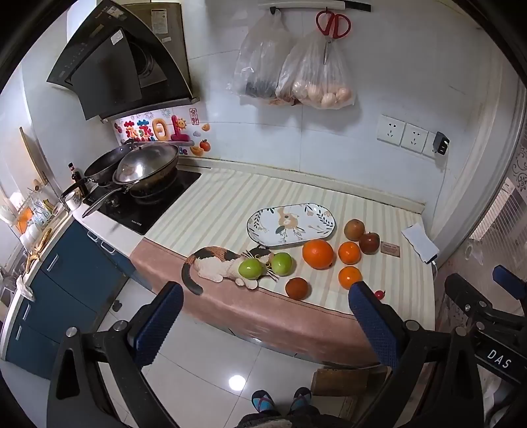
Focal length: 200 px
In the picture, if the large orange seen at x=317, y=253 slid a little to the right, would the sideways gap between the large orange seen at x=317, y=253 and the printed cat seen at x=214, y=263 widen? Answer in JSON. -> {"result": "yes"}
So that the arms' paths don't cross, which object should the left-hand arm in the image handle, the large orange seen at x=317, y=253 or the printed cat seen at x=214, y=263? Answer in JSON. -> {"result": "the printed cat"}
